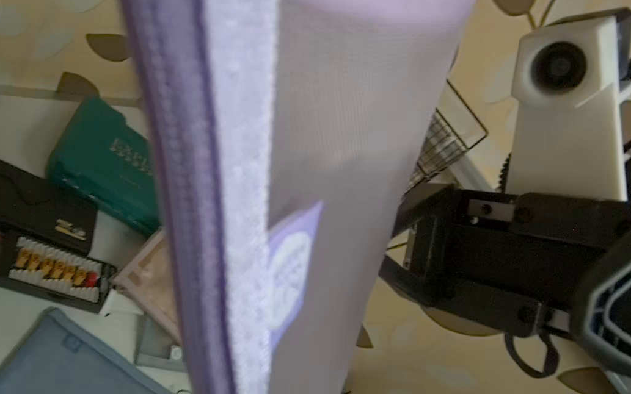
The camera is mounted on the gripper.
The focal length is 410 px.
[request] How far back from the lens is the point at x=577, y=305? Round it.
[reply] approx. 16 cm
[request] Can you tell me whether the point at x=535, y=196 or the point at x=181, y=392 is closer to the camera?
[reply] the point at x=535, y=196
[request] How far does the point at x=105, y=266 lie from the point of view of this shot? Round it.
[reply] approx. 51 cm
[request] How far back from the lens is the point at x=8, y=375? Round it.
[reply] approx. 36 cm
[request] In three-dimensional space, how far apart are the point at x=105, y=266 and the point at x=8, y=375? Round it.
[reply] approx. 17 cm
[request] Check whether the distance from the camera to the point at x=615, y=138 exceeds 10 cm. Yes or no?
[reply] yes
